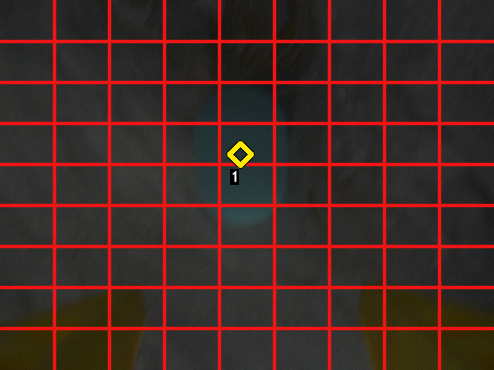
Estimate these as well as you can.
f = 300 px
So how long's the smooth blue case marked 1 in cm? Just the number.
6

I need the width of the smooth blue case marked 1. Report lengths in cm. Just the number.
4

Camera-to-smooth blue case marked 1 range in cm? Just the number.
13

